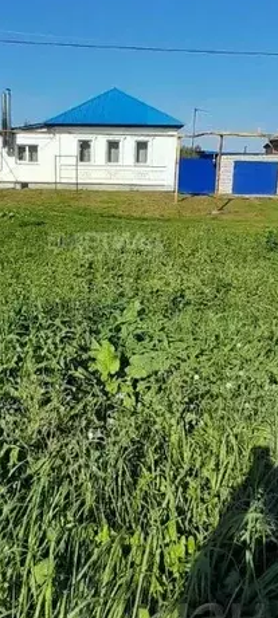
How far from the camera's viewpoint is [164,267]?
646cm

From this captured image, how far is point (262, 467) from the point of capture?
244cm

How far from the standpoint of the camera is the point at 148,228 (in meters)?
11.4

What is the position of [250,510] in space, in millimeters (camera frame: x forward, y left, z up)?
(2044, -395, -711)

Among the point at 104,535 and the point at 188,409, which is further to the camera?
the point at 188,409

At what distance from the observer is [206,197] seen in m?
22.2

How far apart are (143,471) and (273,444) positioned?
24.9 inches

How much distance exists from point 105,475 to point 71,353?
96 centimetres

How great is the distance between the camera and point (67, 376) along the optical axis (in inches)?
115

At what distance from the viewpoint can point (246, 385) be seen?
9.79 feet

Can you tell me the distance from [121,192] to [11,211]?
33.3 ft

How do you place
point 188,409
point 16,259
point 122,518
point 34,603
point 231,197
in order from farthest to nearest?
point 231,197, point 16,259, point 188,409, point 122,518, point 34,603

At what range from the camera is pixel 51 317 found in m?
3.76

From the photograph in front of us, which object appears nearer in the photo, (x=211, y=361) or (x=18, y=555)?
(x=18, y=555)

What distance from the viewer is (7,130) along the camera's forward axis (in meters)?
21.7

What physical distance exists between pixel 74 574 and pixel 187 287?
146 inches

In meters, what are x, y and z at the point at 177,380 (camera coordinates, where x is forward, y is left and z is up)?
(2.90, -0.20, -0.37)

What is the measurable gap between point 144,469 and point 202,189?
2475 cm

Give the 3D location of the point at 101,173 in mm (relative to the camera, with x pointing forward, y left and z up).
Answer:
(24526, 1767, 6413)

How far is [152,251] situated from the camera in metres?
7.69

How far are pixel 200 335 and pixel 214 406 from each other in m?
0.85

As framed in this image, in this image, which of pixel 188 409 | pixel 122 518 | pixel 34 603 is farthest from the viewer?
pixel 188 409

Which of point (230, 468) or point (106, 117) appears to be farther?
point (106, 117)
